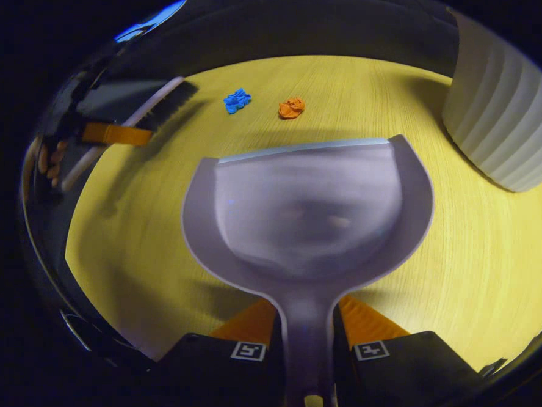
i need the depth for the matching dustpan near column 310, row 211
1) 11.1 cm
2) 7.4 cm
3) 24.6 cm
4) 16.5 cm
4) 16.5 cm
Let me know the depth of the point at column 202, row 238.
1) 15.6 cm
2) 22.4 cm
1) 15.6 cm
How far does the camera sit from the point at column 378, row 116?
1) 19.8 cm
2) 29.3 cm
1) 19.8 cm
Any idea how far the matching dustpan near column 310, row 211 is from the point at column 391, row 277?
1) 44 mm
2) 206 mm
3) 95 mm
3) 95 mm
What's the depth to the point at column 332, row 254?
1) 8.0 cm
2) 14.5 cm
2) 14.5 cm
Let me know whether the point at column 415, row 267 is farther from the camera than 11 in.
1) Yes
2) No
2) No
